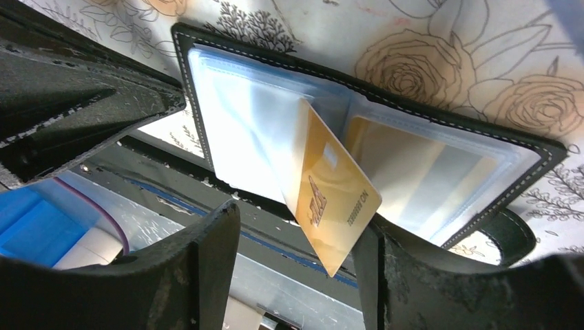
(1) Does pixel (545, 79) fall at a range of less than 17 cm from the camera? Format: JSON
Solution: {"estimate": true}
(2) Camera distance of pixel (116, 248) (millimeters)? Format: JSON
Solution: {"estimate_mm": 610}
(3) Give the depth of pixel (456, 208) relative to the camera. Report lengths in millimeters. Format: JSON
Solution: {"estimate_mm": 133}
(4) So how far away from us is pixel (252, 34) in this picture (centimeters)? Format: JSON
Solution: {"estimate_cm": 11.9}
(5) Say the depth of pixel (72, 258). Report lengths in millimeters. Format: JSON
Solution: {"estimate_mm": 592}
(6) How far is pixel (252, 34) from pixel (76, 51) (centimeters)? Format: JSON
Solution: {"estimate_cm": 7.0}
